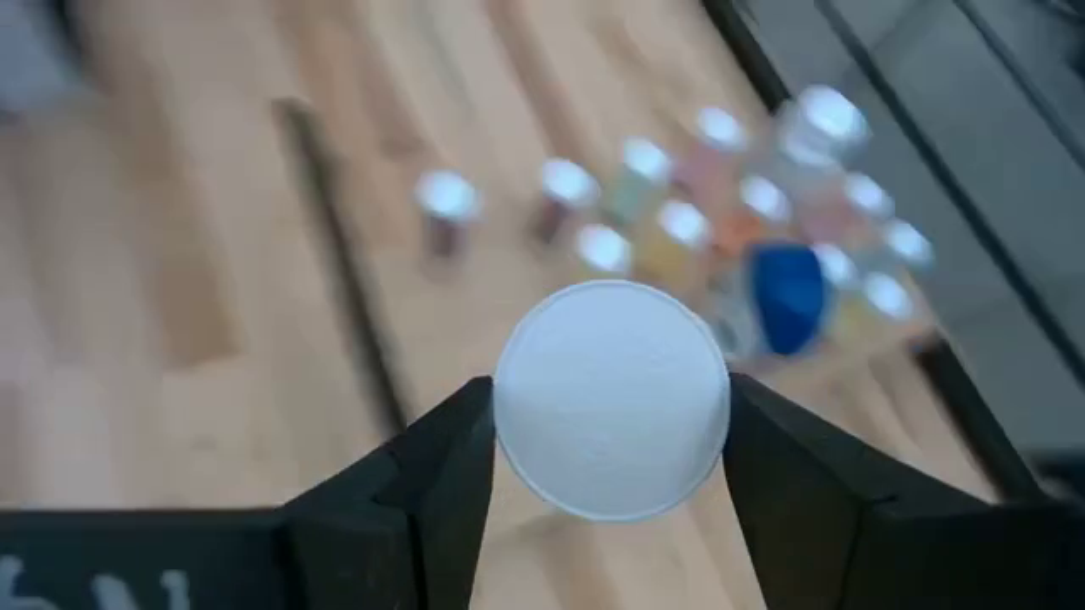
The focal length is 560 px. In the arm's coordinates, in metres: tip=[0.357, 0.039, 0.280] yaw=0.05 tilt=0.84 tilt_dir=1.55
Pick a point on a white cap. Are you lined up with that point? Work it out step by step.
White cap: at (612, 399)
Where the gripper would land if lowered straight down: (602, 400)
Offset right in the image ≈ 0.000 m
Offset up in the image ≈ -0.003 m
Image right, in the arm's axes = (cos(yaw), sin(yaw)) = (cos(0.05), sin(0.05)) = (0.999, 0.050)
Image up, in the arm's axes = (-sin(yaw), cos(yaw)) = (-0.050, 0.999)
Move = offset right × image right + offset up × image up = 0.000 × (0.999, 0.050) + (-0.003) × (-0.050, 0.999) = (0.000, -0.003) m
Goal = tip + move = (0.357, 0.039) + (0.000, -0.003) = (0.357, 0.036) m
Distance to move = √(0.000² + (-0.003)²) = 0.003 m
Lined up (within 0.02 m)? 0.003 < 0.02, so yes
